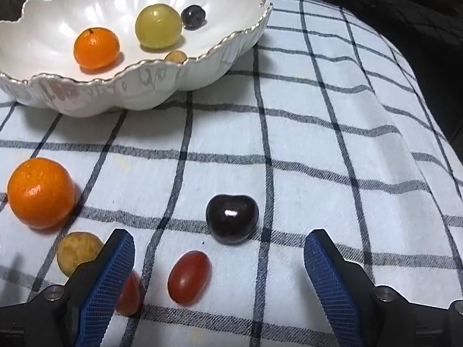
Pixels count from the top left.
Question: To grasp the glossy dark cherry near (232, 216), what opening width is needed? (Unit: millimeters)
Answer: 27 mm

Question: Which would the camera see as farther away: the cloth or the large orange near (40, 190)?
Answer: The cloth

Question: I'm wondering how far the large orange near (40, 190) is from the bowl near (27, 57). (Unit: millimeters)
Answer: 197 mm

